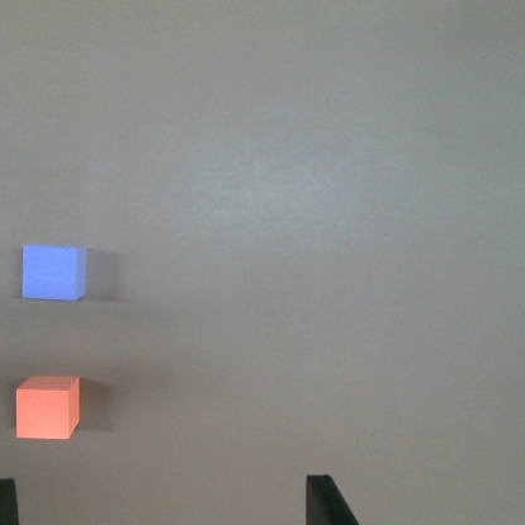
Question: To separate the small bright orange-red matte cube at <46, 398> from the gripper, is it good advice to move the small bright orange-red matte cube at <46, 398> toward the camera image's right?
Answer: no

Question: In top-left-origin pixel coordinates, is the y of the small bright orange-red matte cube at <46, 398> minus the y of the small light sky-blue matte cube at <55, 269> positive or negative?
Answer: positive

